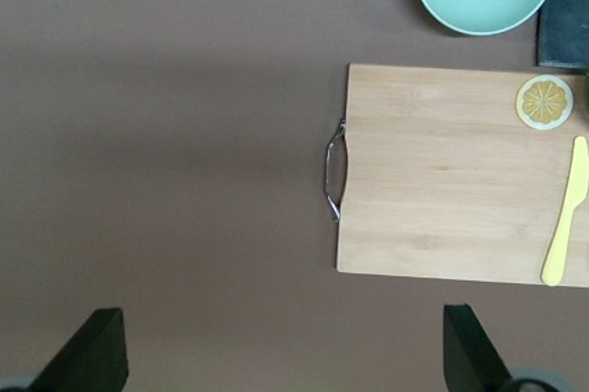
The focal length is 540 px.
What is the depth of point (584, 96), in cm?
55.9
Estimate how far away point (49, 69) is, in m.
0.584
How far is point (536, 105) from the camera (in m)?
0.562
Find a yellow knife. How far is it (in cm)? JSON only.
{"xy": [577, 186], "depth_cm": 58.0}
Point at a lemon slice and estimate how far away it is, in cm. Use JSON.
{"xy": [546, 95], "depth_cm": 55.9}
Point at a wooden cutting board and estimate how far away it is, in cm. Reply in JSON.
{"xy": [452, 196], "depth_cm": 58.8}
